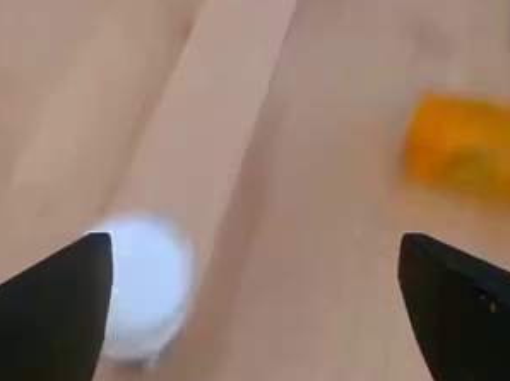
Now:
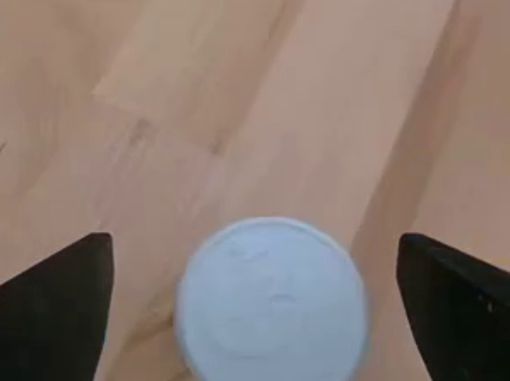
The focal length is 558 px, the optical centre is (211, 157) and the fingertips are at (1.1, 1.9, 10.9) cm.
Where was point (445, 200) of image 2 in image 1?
[277, 217]
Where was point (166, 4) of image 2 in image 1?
[60, 106]
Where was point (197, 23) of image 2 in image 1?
[84, 117]
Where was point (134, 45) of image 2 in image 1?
[37, 138]
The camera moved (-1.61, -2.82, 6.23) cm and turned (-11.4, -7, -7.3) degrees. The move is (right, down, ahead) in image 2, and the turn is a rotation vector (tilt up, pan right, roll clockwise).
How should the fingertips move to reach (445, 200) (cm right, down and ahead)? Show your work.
In image 1: (277, 217)
Lens distortion: small
With the camera's turn undone = (277, 217) rotated by (11.4, 7, 7.3) degrees = (346, 118)
Disparity in x = 346 - 445 = -99 px
Pixels from centre = 346 - 211 = 135 px
Depth = (focal length * move right - pixels from centre * move ahead) / disparity = (558 * (-1.61) - 135 * 6.23) / (-99) = (-898.38 - 841.05) / (-99) = -1739.43 / (-99) = 17.6 cm
Right of the camera = (x - centre x) * depth / focal length = (445 - 211) * 17.6 / 558 = 7.4 cm
Down from the camera = (y - centre y) * depth / focal length = (200 - 157) * 17.6 / 558 = 1.4 cm
From the fingertips = (right, down, depth) - fingertips = (7.4, 1.4, 17.6) - (1.1, 1.9, 10.9) = (6.3, -0.5, 6.7) cm
Would the fingertips close on that exact spot? no
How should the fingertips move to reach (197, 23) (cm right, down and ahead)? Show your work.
In image 1: (84, 117)
Lens distortion: small
With the camera's turn undone = (84, 117) rotated by (11.4, 7, 7.3) degrees = (164, -8)
Disparity in x = 164 - 197 = -33 px
Pixels from centre = 164 - 211 = -47 px
Depth = (focal length * move right - pixels from centre * move ahead) / disparity = (558 * (-1.61) - (-47) * 6.23) / (-33) = (-898.38 - (-292.81)) / (-33) = -605.57 / (-33) = 18.4 cm
Right of the camera = (x - centre x) * depth / focal length = (197 - 211) * 18.4 / 558 = -0.5 cm
Down from the camera = (y - centre y) * depth / focal length = (23 - 157) * 18.4 / 558 = -4.4 cm
From the fingertips = (right, down, depth) - fingertips = (-0.5, -4.4, 18.4) - (1.1, 1.9, 10.9) = (-1.6, -6.3, 7.5) cm
Would the fingertips close on that exact spot? no
